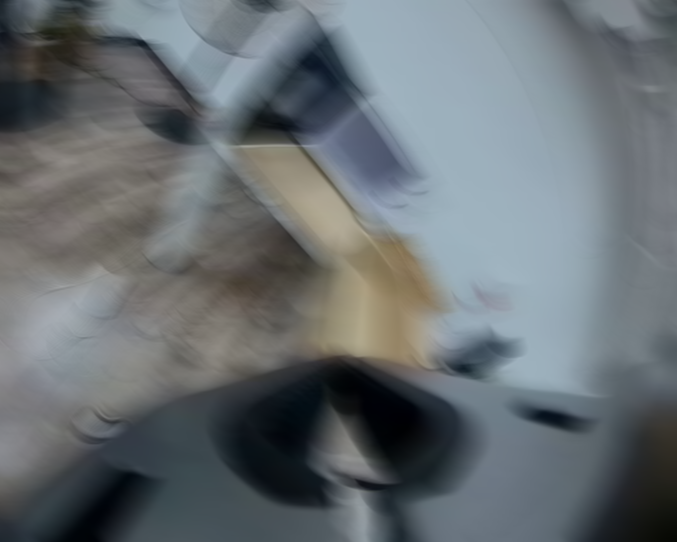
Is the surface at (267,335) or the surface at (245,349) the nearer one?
the surface at (245,349)

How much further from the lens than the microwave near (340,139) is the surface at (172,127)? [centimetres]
approx. 42 centimeters

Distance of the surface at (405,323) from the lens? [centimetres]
approx. 21 centimeters

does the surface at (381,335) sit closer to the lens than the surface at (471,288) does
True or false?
true

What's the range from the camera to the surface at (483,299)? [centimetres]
approx. 162 centimeters

